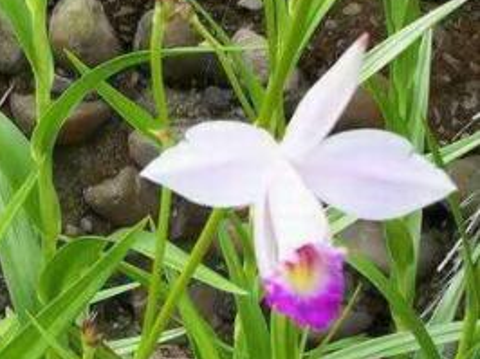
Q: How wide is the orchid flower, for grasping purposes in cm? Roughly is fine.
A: Probably around 8 centimetres.
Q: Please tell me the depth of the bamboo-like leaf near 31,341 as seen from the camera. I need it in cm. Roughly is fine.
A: Looks like 73 centimetres.
